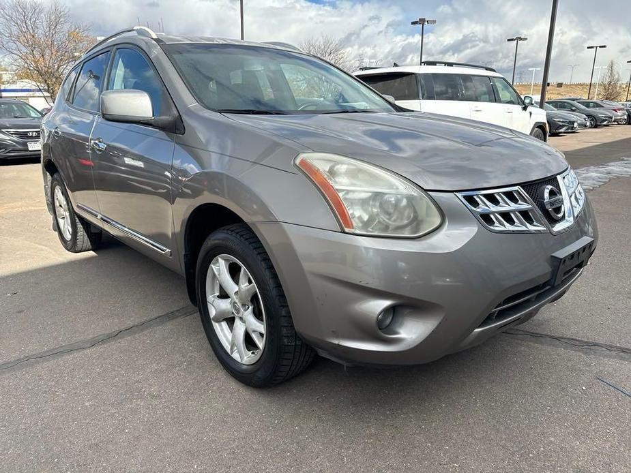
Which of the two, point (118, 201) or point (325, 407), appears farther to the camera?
point (118, 201)

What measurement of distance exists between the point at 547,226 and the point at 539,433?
0.86 metres

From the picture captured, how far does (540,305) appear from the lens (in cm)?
206

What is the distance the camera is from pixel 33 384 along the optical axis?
7.84 feet

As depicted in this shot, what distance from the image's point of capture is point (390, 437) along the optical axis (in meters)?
2.01

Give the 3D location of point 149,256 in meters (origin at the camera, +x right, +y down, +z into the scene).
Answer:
(-1.04, 0.13, 3.03)

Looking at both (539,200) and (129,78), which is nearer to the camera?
(539,200)

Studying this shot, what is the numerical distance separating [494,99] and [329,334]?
9986mm

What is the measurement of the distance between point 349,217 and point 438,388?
3.56ft

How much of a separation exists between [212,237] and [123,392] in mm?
865

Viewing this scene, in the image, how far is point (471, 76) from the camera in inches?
398

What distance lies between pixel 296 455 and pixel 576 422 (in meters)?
1.21

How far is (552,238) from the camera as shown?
6.45ft

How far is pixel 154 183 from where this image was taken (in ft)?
8.59

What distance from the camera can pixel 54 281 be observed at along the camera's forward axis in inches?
149

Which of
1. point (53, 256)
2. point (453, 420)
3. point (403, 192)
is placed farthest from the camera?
point (53, 256)

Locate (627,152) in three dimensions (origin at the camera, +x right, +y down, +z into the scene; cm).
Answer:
(855, -231, 1328)

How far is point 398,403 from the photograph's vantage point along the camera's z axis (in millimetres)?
2229

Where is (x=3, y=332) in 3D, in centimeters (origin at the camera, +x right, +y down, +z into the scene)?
(-188, 58, 293)

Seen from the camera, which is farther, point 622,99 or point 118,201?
point 622,99

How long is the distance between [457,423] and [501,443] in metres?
0.19

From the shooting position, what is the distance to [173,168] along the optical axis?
96.3 inches

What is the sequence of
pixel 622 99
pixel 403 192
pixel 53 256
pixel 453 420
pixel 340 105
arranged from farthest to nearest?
1. pixel 622 99
2. pixel 53 256
3. pixel 340 105
4. pixel 453 420
5. pixel 403 192
